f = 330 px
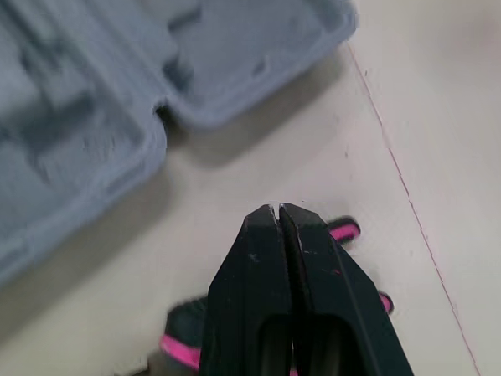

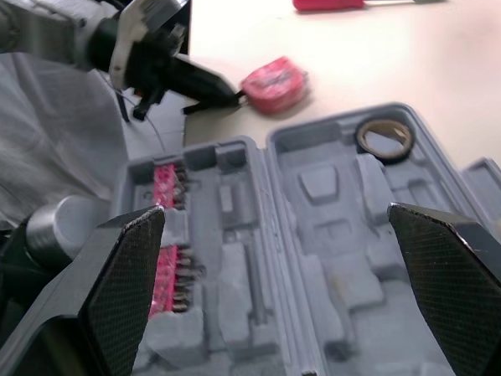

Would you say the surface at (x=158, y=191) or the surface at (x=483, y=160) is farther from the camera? the surface at (x=158, y=191)
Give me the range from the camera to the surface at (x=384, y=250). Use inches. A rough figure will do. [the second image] 9 in
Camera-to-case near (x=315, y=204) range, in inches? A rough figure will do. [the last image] 10 in
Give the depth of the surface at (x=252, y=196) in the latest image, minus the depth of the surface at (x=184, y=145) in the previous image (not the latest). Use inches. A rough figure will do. 4 in
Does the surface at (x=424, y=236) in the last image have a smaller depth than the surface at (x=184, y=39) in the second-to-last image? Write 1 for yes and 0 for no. 1
